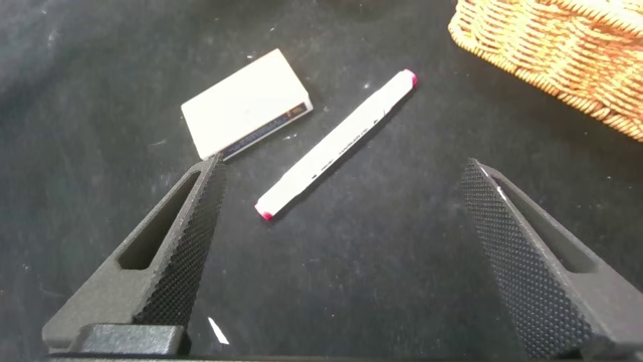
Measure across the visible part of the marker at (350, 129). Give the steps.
True size ≈ 15.0 cm
Edges: (259, 213), (412, 73)
Size in pixels = √((412 - 259)² + (213 - 73)²) = 207 px
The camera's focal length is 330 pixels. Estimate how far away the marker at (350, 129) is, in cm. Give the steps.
Distance = focal length · true size / size in pixels = 330 · 15.0 / 207 = 23.9 cm
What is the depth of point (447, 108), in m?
0.234
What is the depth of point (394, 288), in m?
0.197
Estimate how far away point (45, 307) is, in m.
0.250
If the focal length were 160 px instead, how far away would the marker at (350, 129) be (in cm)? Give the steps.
Distance = focal length · true size / size in pixels = 160 · 15.0 / 207 = 11.6 cm
